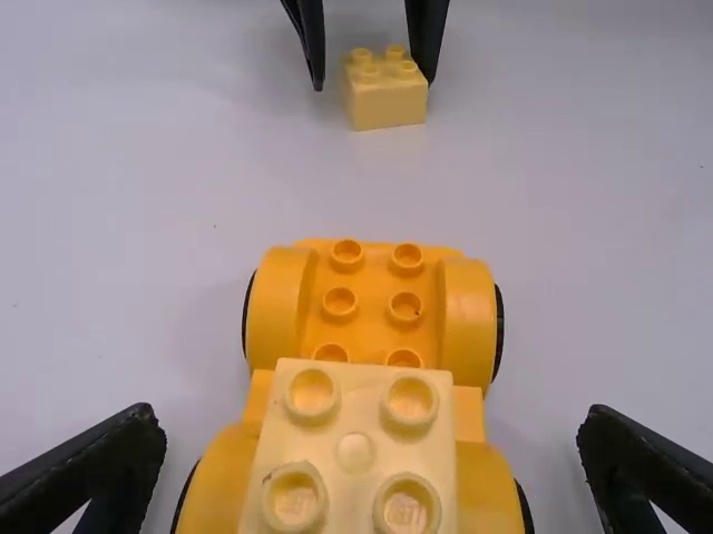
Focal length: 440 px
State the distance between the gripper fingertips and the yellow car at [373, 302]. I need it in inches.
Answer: 1.2
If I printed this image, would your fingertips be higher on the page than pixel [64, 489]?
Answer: yes
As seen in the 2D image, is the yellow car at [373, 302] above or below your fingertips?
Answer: above
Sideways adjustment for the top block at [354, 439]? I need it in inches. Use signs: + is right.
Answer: -0.1
